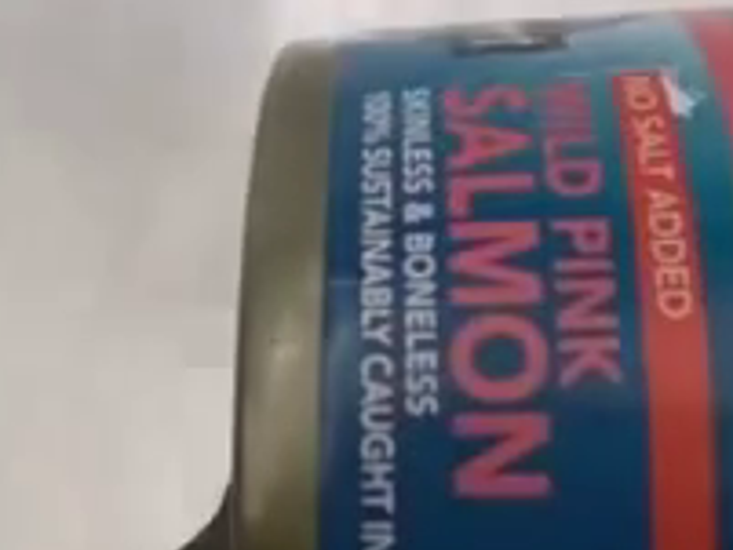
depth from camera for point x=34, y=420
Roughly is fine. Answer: 23 cm
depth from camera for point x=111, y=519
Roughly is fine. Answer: 24 cm
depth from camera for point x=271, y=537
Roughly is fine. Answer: 7 cm
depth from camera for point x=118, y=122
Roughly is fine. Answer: 22 cm
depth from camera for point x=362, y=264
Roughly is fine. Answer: 8 cm
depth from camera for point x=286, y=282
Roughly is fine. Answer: 8 cm
